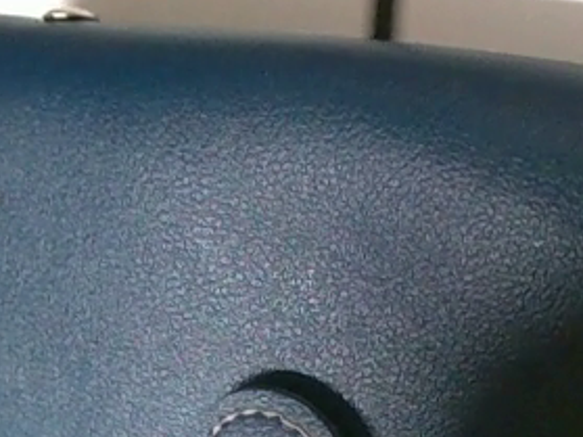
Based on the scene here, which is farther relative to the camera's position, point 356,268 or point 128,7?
point 128,7

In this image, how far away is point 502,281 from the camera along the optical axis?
0.262ft

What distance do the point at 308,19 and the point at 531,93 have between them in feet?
0.123

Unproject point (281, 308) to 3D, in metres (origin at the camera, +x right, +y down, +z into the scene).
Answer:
(-0.001, 0.010, 0.093)

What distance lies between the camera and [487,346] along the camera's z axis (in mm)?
82

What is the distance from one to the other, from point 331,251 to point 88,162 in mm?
33

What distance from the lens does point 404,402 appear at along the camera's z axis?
88 mm

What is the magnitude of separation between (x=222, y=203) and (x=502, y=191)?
3.2 cm

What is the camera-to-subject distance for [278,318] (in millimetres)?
93

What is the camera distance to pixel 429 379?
86 millimetres

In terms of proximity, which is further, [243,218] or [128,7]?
[128,7]

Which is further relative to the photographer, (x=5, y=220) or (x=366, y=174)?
(x=5, y=220)

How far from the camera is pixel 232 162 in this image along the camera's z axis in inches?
3.66

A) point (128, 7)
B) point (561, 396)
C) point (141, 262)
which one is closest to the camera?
point (561, 396)

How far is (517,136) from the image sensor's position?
77 mm

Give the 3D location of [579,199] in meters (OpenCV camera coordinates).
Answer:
(0.027, -0.002, 0.075)

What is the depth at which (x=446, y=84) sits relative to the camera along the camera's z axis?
0.269 feet

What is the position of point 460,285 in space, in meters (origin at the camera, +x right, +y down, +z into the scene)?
(0.017, 0.007, 0.082)

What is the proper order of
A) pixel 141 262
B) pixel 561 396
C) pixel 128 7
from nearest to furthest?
pixel 561 396 → pixel 141 262 → pixel 128 7

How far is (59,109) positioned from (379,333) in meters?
0.047

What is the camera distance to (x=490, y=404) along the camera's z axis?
0.083 m
